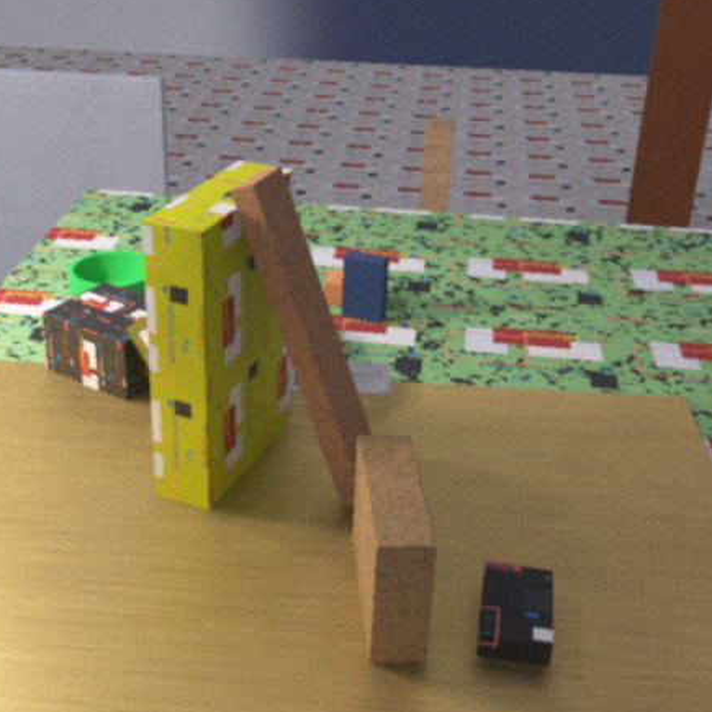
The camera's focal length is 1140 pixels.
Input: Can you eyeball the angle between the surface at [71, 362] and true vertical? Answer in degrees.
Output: 0°
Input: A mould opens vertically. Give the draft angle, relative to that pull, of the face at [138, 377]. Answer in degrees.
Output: 0°
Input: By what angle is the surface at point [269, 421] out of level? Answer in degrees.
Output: 90°
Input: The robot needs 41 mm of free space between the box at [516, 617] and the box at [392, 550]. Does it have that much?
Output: no
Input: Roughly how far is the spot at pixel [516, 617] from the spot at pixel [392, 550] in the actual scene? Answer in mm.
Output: 98 mm
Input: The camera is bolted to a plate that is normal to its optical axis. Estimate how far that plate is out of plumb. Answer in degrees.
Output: 28°
